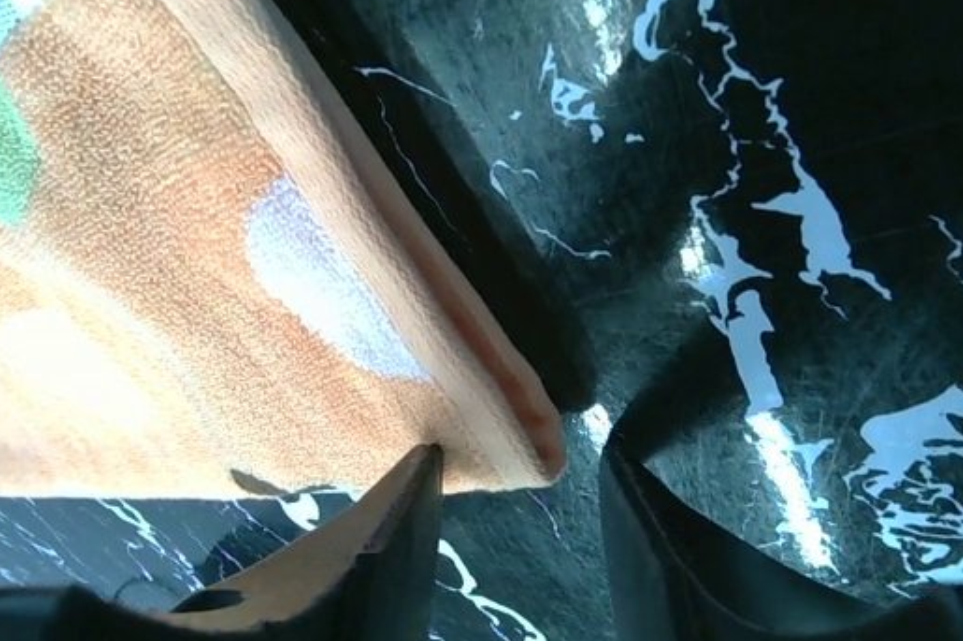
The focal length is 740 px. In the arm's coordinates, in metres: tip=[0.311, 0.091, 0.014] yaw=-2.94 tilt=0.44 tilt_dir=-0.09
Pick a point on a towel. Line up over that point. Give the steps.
Towel: at (189, 294)
Where the gripper would land: (518, 462)
Error right in the image ≈ -0.065 m
Error up in the image ≈ 0.030 m
Image right, in the arm's axes = (cos(yaw), sin(yaw)) = (cos(-2.94), sin(-2.94)) = (-0.980, -0.200)
Image up, in the arm's axes = (-sin(yaw), cos(yaw)) = (0.200, -0.980)
Move = error right × image right + error up × image up = -0.065 × (-0.980, -0.200) + 0.030 × (0.200, -0.980) = (0.070, -0.016) m
Goal = tip + move = (0.311, 0.091) + (0.070, -0.016) = (0.381, 0.075) m
Distance to move = √(0.070² + (-0.016)²) = 0.072 m
Lined up to begin with (within 0.02 m)? 0.072 ≥ 0.02, so no
